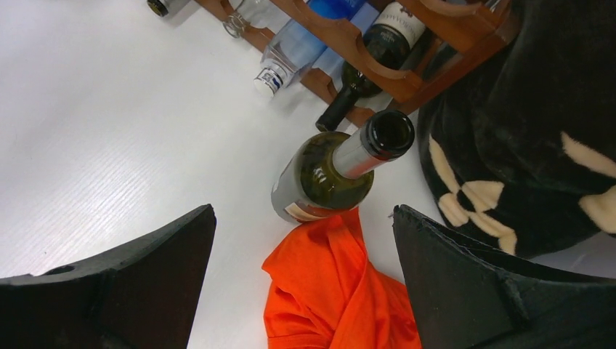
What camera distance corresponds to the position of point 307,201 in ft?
0.90

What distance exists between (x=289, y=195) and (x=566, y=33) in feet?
0.79

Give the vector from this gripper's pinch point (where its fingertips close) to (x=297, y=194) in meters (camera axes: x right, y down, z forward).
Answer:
(-0.006, 0.000, 0.133)

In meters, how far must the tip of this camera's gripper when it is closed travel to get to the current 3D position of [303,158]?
0.13

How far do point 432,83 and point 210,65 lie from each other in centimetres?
31.2

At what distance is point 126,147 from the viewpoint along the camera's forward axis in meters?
0.41

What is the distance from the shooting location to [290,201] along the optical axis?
318mm

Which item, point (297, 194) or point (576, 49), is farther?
point (297, 194)

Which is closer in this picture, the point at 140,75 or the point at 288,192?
the point at 288,192

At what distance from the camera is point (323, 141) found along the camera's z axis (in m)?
0.26

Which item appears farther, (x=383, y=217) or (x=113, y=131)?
(x=383, y=217)

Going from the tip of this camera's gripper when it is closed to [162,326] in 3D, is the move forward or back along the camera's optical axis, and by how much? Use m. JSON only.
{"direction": "back", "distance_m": 0.055}

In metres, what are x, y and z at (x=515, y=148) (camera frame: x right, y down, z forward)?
(0.188, -0.024, 0.281)

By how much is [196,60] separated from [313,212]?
31.0 cm

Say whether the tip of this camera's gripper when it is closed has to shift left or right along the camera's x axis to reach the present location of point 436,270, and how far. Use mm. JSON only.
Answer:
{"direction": "right", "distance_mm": 43}

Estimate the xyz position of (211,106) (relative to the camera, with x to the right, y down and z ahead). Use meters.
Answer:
(-0.137, -0.099, 0.451)

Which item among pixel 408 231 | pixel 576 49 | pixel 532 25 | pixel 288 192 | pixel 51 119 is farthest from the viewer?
pixel 51 119

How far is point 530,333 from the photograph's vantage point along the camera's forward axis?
6.1cm

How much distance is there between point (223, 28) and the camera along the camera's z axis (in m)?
0.48

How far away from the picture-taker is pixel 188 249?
4.53 inches

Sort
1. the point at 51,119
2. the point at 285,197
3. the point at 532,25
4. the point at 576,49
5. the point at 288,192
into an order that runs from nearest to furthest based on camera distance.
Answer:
the point at 576,49
the point at 532,25
the point at 288,192
the point at 285,197
the point at 51,119

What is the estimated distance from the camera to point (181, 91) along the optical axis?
445 millimetres

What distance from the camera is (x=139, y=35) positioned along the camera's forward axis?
17.59 inches

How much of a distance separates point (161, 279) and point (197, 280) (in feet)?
0.10

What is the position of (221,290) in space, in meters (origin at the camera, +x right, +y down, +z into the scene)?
(-0.110, 0.149, 0.407)

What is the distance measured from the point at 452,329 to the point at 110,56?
51.0 cm

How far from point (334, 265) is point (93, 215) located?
30.6 centimetres
